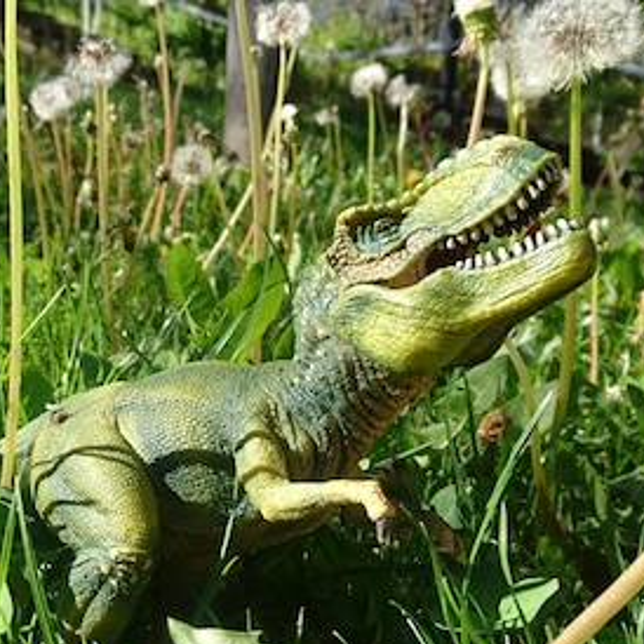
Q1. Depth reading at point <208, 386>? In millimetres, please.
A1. About 615 mm.

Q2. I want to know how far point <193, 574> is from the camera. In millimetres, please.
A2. 636 mm or so.

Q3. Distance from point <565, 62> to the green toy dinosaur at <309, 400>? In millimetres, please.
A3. Just about 153 mm.

